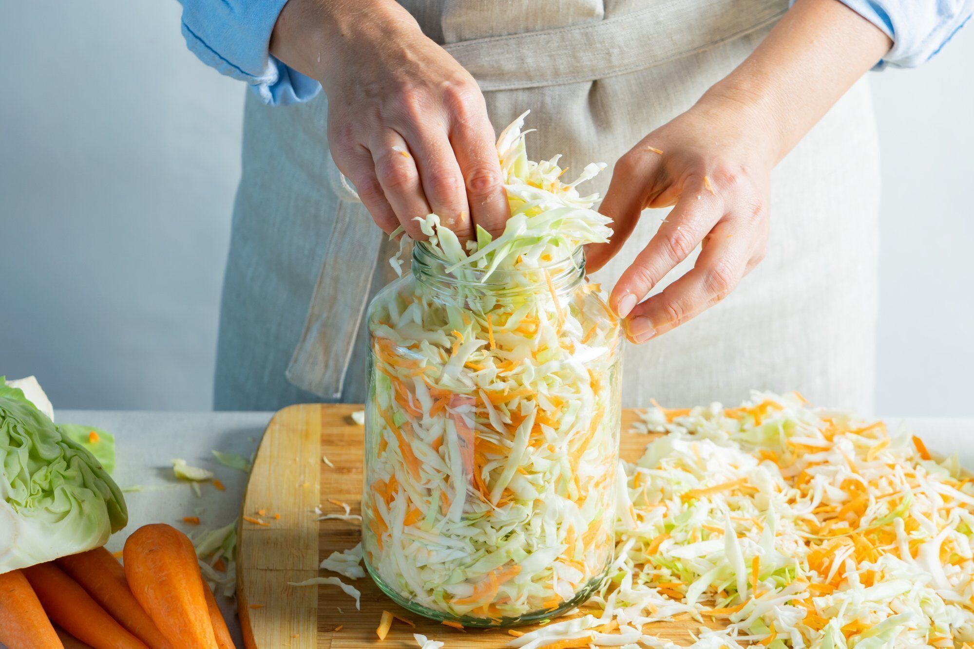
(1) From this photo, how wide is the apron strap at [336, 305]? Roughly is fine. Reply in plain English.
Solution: About 4 cm across.
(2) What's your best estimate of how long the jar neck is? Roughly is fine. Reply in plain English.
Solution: Approximately 8 cm.
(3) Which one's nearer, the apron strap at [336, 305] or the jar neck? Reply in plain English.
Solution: The jar neck is the nearer one.
